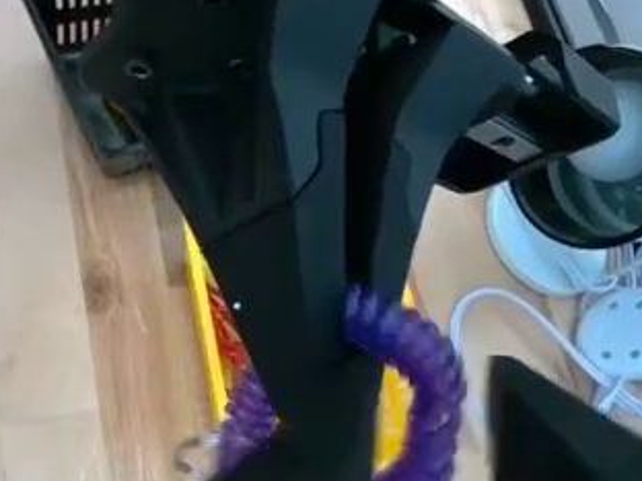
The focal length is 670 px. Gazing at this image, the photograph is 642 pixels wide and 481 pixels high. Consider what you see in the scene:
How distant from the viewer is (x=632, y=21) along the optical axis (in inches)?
89.96

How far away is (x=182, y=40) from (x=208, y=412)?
26.3 centimetres

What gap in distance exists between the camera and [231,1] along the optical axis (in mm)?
116

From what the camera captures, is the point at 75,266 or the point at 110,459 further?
the point at 75,266

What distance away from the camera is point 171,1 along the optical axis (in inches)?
4.61

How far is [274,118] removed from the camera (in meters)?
0.111

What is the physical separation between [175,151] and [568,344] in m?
0.376

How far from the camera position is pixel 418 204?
0.424ft

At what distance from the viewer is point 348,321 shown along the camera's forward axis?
111 millimetres

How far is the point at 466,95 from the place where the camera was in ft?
0.452

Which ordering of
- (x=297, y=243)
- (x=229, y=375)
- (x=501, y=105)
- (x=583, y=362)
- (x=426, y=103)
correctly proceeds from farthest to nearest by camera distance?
(x=583, y=362)
(x=229, y=375)
(x=501, y=105)
(x=426, y=103)
(x=297, y=243)

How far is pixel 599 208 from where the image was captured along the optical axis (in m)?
0.381

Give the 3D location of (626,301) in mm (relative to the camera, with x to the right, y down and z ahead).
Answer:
(213, 42, 450)

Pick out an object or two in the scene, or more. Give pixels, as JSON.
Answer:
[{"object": "ring", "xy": [410, 408]}]

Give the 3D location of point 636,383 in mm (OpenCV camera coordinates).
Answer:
(220, 99, 445)

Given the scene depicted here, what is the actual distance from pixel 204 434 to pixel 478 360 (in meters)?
0.183

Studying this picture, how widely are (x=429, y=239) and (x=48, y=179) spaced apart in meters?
0.238

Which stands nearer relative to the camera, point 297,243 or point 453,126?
point 297,243
